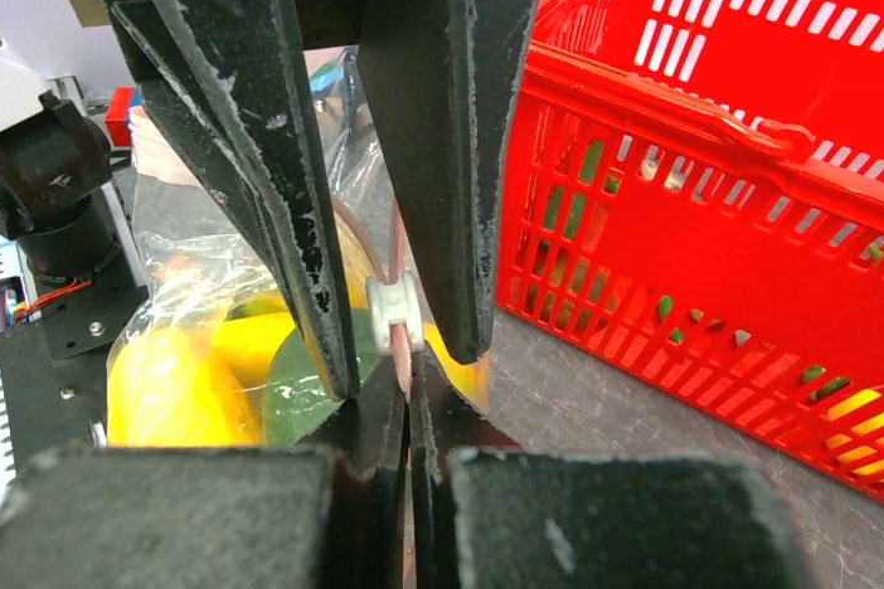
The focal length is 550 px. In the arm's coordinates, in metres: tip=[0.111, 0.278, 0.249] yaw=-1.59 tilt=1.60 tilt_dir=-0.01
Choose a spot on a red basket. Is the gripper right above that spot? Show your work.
Red basket: at (718, 261)
Going straight down, the gripper lands at: (408, 350)
Offset right in the image ≈ 0.181 m
Offset up in the image ≈ 0.128 m
Image right, in the arm's axes = (cos(yaw), sin(yaw)) = (cos(-1.59), sin(-1.59)) = (-0.019, -1.000)
Image up, in the arm's axes = (-sin(yaw), cos(yaw)) = (1.000, -0.019)
Move = offset right × image right + offset up × image up = 0.181 × (-0.019, -1.000) + 0.128 × (1.000, -0.019) = (0.125, -0.183) m
Target = tip + move = (0.111, 0.278) + (0.125, -0.183) = (0.236, 0.095) m
Length of the move = √(0.125² + (-0.183)²) = 0.222 m
Lined up (within 0.02 m)? 0.222 ≥ 0.02, so no
